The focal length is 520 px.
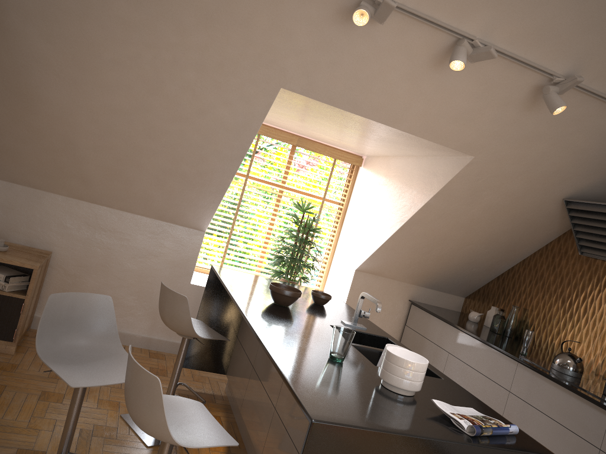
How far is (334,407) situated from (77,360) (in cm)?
122

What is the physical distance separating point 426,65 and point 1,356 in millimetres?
3327

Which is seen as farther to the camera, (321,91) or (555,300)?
(555,300)

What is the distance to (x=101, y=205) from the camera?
13.9ft

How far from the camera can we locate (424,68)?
10.0ft

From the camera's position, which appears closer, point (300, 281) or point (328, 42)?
point (328, 42)

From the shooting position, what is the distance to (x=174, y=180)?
12.9 ft

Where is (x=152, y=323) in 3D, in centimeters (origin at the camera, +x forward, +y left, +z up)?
(443, 127, -101)

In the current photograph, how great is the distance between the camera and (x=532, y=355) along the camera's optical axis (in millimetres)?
3930

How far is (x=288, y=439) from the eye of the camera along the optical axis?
8.54 feet

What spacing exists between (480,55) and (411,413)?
75.5 inches

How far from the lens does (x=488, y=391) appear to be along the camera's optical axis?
3.84m

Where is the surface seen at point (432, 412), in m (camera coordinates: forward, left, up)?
(2.01, -0.50, -0.80)

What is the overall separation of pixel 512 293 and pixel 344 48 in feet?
9.66

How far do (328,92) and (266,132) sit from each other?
194 centimetres

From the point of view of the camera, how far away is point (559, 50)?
294 cm

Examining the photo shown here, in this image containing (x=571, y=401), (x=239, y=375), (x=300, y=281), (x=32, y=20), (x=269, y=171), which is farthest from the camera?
(x=269, y=171)

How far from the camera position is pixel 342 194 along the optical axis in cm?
555

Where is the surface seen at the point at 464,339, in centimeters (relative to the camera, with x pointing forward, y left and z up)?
(424, -130, -109)

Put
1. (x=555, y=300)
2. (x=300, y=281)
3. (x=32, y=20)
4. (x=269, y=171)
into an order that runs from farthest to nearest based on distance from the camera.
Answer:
(x=269, y=171) > (x=300, y=281) > (x=555, y=300) > (x=32, y=20)

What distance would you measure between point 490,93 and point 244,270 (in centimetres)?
297

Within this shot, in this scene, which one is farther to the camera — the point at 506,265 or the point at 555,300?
the point at 506,265

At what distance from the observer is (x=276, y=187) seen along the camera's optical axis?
17.1ft
